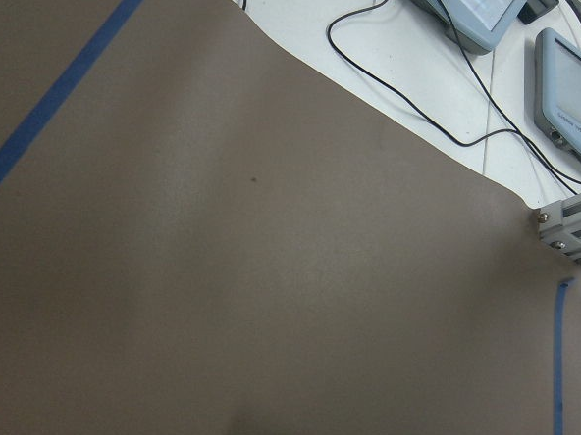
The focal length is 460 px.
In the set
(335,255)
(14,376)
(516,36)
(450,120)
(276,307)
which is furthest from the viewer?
(516,36)

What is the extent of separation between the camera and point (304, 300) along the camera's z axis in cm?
27.5

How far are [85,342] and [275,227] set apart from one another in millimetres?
124

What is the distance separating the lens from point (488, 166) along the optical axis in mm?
588

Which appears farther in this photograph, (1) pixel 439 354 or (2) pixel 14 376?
(1) pixel 439 354

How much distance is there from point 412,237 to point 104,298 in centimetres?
21.3

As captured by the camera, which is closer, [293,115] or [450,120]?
[293,115]

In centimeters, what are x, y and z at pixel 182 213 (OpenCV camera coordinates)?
(-6.2, -0.3, 25.9)

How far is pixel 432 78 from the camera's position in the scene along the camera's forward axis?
0.603 meters

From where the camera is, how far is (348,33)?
56.1cm

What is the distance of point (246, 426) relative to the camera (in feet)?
0.764

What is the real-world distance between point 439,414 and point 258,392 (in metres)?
0.124

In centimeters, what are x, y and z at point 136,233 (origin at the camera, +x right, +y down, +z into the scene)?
(-8.2, 0.9, 24.3)

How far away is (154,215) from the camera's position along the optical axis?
0.252 metres

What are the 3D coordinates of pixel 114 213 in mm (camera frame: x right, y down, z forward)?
(-94, -2, 242)

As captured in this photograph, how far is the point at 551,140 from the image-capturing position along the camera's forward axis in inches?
26.55

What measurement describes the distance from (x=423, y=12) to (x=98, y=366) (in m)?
0.635

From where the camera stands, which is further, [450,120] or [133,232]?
[450,120]

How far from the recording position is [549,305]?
1.231 feet

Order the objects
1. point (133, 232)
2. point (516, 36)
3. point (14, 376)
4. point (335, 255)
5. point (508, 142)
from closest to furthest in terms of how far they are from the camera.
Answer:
point (14, 376), point (133, 232), point (335, 255), point (508, 142), point (516, 36)

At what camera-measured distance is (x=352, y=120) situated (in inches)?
13.82

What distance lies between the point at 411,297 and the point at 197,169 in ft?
0.547

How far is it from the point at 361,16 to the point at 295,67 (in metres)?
0.295
